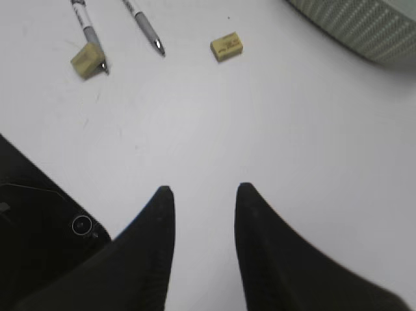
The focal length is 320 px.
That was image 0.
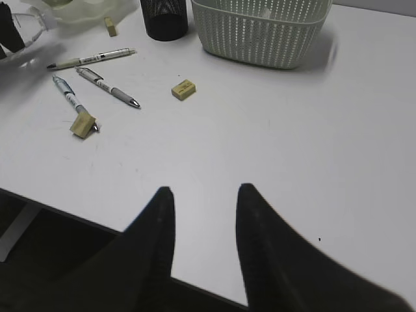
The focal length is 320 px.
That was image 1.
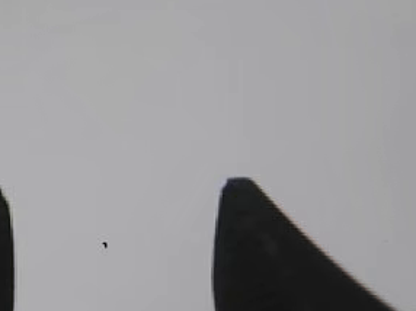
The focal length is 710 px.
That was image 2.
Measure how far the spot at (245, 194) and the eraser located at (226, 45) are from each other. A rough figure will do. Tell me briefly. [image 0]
Close to 0.27 m.

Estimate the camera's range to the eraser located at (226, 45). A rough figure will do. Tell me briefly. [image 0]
Estimated at 0.35 m.

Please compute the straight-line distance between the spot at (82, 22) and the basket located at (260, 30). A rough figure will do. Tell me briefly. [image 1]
Just about 0.35 m.

